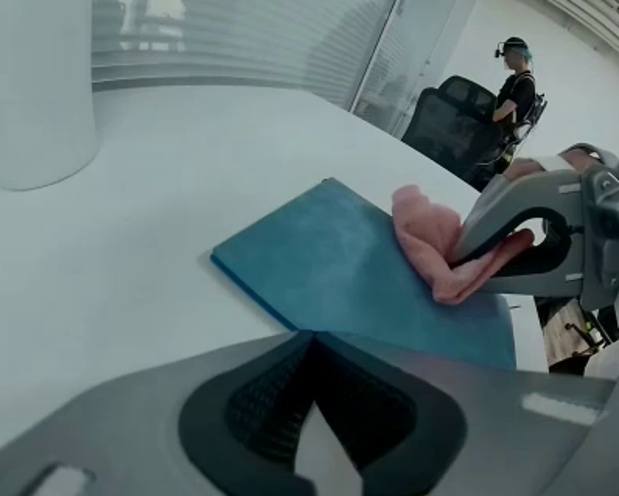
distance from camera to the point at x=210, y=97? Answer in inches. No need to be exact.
13

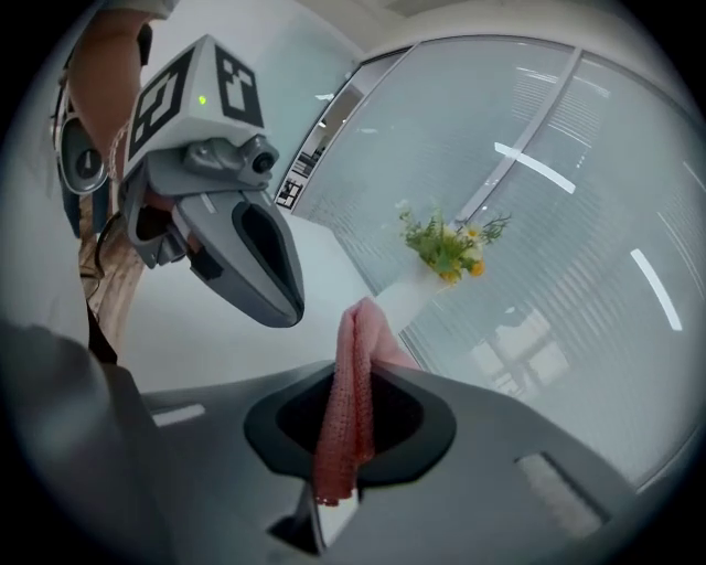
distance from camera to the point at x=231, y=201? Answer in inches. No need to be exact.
3

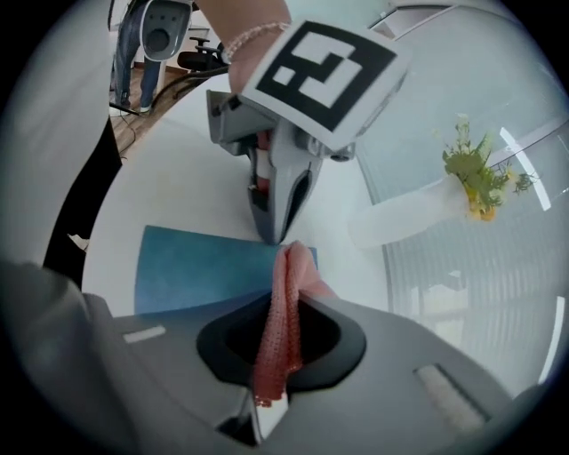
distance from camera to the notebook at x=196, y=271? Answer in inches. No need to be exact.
5

